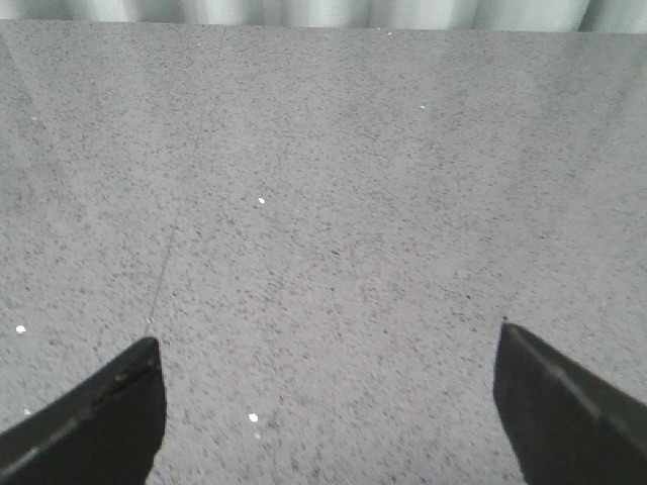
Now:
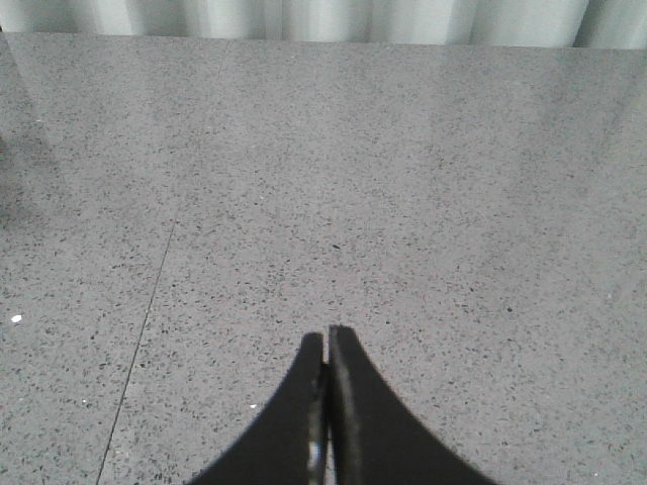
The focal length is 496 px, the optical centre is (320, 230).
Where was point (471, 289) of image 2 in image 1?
[468, 297]
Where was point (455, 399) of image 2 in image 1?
[449, 410]
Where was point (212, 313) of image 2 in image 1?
[213, 323]
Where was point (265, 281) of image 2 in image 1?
[265, 289]
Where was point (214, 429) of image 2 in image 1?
[216, 442]
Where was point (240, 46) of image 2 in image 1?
[237, 33]
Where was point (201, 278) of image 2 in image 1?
[201, 286]
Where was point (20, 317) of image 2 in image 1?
[24, 328]
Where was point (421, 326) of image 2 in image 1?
[418, 336]
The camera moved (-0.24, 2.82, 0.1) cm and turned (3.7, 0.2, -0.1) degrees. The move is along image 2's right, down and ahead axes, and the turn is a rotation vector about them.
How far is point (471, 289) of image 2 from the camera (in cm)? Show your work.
Same point in image 1: (468, 297)
Lens distortion: small
With the camera's turn undone = (468, 297) rotated by (-3.7, -0.2, 0.1) degrees = (468, 330)
Disparity in y = 330 − 289 = 41 px
Pixels from centre = 330 − 230 = 100 px
Depth = (focal length × move down − pixels from centre × move ahead) ÷ disparity = (496 × 2.82 − 100 × 0.1) ÷ 41 = (1398.72 − 10) ÷ 41 = 1388.72 ÷ 41 = 33.9 cm
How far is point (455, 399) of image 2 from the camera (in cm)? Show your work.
Same point in image 1: (449, 410)
Lens distortion: small
With the camera's turn undone = (449, 410) rotated by (-3.7, -0.2, 0.1) degrees = (450, 447)
Disparity in y = 447 − 399 = 48 px
Pixels from centre = 447 − 230 = 217 px
Depth = (focal length × move down − pixels from centre × move ahead) ÷ disparity = (496 × 2.82 − 217 × 0.1) ÷ 48 = (1398.72 − 21.7) ÷ 48 = 1377.02 ÷ 48 = 28.7 cm
